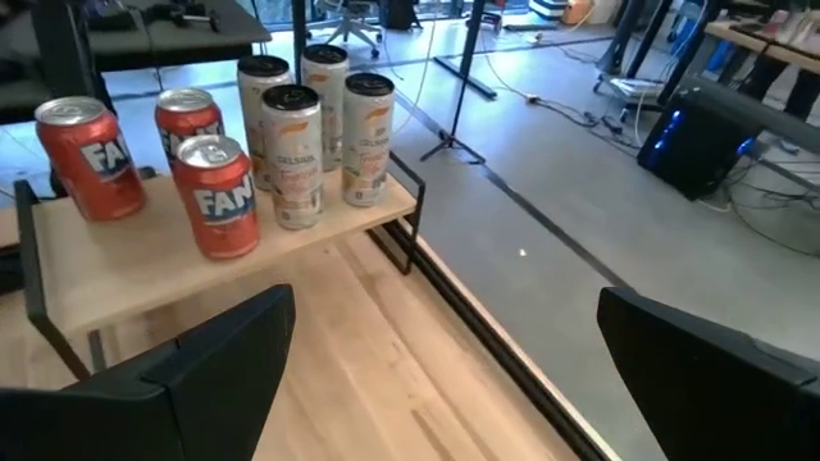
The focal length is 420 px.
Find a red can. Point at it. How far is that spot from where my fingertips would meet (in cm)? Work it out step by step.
Where the fingertips would meet: pixel (458, 300), depth ≈ 10.9 cm
Red can: pixel (212, 167), depth ≈ 36.6 cm
Ahead = object depth - fingertip depth = 36.6 - 10.9 = 25.7 cm
Right of the fingertips ≈ -19.4 cm
Down from the fingertips ≈ -7.5 cm
Total distance = sqrt(ahead^2 + right^2 + down^2) = sqrt(25.7^2 + (-19.4)^2 + (-7.5)^2) = 33.1 cm
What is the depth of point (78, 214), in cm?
46.0
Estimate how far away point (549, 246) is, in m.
2.069
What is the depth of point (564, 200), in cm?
238.4
